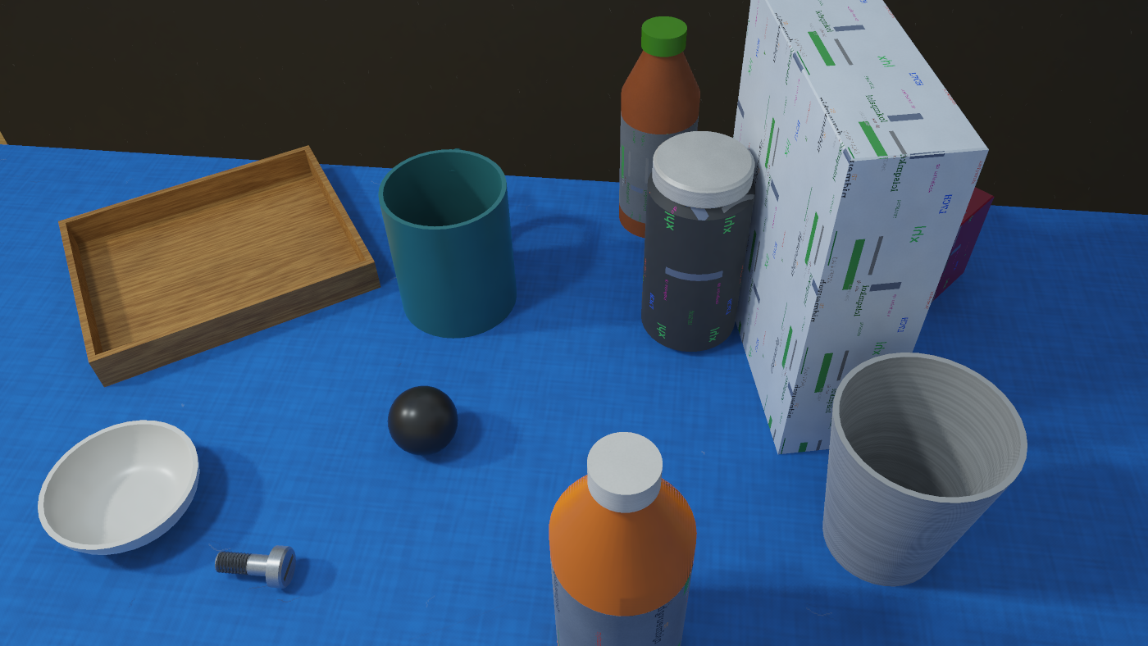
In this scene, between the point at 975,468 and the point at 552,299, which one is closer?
the point at 975,468

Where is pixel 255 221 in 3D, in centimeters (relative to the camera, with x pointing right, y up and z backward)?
(-25.3, 8.0, -72.2)

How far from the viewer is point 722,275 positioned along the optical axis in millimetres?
567

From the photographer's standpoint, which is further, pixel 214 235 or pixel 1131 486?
pixel 214 235

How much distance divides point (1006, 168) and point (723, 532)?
787mm

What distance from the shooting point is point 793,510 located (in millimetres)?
535

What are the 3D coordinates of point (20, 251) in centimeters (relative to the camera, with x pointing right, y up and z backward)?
(-43.2, 5.6, -70.8)

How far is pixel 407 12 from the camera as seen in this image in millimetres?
1052

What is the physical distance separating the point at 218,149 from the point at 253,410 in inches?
29.82

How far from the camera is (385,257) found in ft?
2.279

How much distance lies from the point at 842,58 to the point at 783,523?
0.854ft

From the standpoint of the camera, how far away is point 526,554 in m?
0.519

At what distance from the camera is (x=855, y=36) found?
0.471 m

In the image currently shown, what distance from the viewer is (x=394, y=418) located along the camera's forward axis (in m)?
0.544

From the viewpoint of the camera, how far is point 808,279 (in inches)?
18.53

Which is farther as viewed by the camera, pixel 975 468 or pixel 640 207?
pixel 640 207

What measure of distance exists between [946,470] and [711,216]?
19.3cm
